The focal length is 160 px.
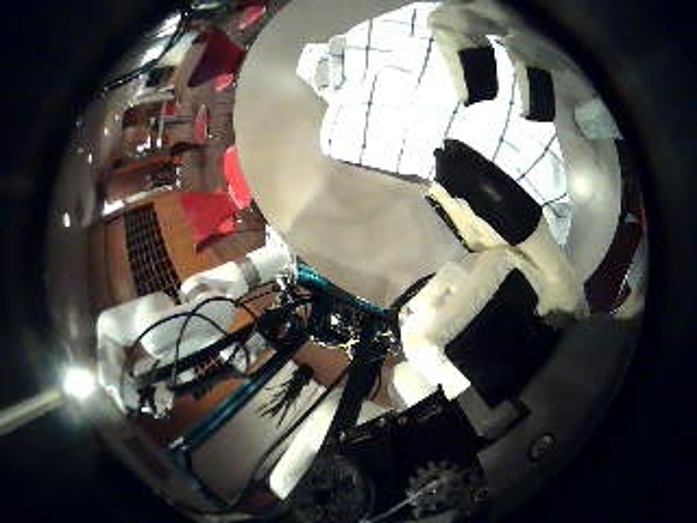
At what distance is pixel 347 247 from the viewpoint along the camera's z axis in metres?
0.302

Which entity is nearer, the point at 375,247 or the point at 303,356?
the point at 375,247

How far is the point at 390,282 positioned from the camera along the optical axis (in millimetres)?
287

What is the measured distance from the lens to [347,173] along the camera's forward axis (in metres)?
0.247

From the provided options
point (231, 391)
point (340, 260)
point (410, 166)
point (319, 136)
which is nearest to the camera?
point (410, 166)

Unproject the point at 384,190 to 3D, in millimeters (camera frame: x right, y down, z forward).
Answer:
(57, -98, 232)

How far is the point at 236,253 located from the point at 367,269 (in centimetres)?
255.4

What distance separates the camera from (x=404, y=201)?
0.737 ft

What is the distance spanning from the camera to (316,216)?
12.10 inches

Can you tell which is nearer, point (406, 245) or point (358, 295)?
point (406, 245)

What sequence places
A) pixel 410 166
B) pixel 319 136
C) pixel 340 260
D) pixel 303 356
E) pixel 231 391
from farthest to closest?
pixel 303 356
pixel 231 391
pixel 340 260
pixel 319 136
pixel 410 166

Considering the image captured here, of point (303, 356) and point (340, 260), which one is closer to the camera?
point (340, 260)

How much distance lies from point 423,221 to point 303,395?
3538 millimetres

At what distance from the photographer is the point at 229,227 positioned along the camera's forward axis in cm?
112.6

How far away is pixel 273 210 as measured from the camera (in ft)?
1.181

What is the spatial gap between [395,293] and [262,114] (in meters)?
0.480

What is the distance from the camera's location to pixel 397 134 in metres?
0.161

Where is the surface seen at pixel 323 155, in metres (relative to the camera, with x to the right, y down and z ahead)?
(-0.038, -0.171, 0.252)

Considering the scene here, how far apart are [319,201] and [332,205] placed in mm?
29

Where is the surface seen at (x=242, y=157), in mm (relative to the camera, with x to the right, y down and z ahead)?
(-273, -262, 351)

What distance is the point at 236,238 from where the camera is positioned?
2.042 meters

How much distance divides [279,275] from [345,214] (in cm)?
32.4

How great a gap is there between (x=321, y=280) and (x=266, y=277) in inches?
6.13
